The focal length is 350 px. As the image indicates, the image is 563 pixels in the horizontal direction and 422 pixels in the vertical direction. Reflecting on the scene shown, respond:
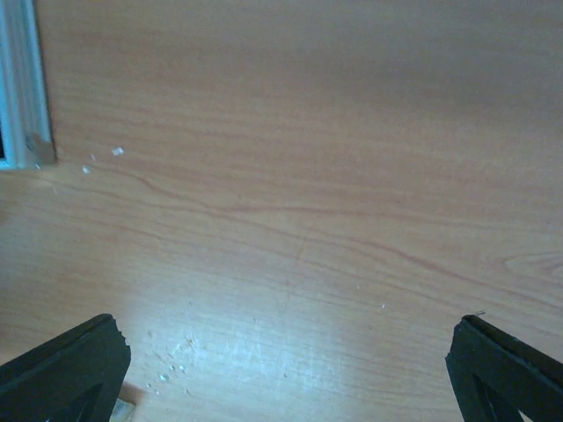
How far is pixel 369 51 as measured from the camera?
0.630 ft

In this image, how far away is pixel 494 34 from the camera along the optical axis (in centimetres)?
18.5

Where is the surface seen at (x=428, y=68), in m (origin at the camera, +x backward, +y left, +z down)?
(-0.190, -0.082, -0.079)

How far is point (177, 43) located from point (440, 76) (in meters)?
0.152

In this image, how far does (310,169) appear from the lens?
0.664 feet

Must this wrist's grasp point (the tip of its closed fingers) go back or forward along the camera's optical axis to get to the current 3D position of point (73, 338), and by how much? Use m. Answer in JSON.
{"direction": "back", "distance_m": 0.023}

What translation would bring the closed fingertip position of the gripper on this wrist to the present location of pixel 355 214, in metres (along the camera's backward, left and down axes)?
(-0.108, -0.042, -0.032)

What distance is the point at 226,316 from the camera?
21.8 centimetres

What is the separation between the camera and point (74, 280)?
8.87 inches

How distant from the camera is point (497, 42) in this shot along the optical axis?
18.5 cm

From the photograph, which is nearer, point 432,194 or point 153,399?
point 432,194

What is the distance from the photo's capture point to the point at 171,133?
20.8 centimetres

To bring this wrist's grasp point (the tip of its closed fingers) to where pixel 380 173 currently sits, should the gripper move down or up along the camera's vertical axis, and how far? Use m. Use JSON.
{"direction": "up", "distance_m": 0.055}

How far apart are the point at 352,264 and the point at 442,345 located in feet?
0.244

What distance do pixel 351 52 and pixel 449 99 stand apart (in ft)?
0.201

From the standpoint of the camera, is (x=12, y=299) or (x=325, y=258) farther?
(x=12, y=299)

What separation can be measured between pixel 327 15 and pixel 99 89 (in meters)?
0.143

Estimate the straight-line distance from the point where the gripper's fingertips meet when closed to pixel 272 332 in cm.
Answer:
12.9

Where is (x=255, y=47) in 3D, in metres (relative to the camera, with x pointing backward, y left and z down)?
(-0.198, 0.015, -0.094)

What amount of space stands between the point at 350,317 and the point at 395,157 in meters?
0.100

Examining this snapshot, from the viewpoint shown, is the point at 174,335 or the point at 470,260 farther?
the point at 174,335

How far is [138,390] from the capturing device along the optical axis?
0.755ft

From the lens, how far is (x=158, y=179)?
0.212 metres

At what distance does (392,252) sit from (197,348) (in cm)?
13.8

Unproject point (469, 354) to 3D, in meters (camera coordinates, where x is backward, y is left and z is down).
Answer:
(-0.082, -0.045, 0.035)
